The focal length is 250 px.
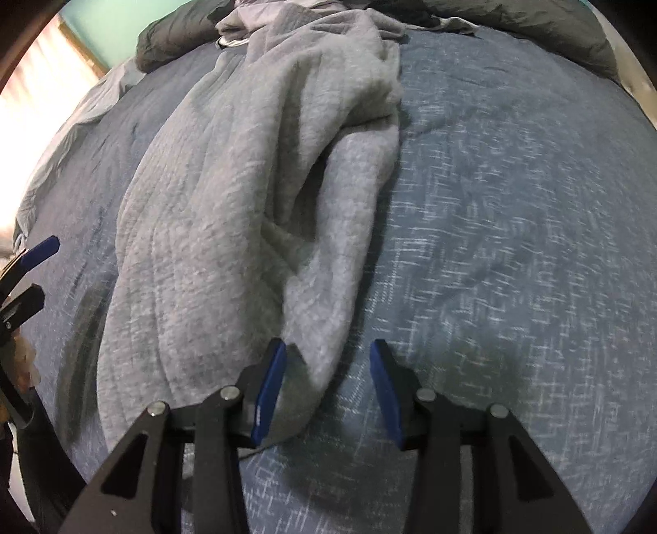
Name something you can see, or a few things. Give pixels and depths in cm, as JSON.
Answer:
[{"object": "long grey knitted garment", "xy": [246, 197], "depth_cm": 12.3}]

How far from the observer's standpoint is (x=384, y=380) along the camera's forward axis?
0.301 feet

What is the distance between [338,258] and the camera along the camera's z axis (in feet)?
0.44

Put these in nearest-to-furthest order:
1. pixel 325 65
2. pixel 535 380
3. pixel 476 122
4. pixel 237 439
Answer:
pixel 237 439
pixel 535 380
pixel 325 65
pixel 476 122

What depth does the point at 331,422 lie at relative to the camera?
4.51 inches

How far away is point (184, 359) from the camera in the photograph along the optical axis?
4.33 inches

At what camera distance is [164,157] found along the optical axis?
21.3 cm

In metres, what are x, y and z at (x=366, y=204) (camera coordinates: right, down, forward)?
(0.022, -0.044, 0.139)

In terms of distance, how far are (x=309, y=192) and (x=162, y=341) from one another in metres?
0.13

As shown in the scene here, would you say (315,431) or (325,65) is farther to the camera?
(325,65)

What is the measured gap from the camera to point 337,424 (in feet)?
0.37

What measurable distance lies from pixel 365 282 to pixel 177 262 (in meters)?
0.11

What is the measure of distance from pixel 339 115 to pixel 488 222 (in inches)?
4.77

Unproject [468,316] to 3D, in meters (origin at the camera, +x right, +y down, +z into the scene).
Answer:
(0.074, 0.019, 0.119)

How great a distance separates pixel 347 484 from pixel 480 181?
0.21 meters

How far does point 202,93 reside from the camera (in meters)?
0.27

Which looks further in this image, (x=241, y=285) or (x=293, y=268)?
(x=293, y=268)

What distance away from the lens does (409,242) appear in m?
0.14
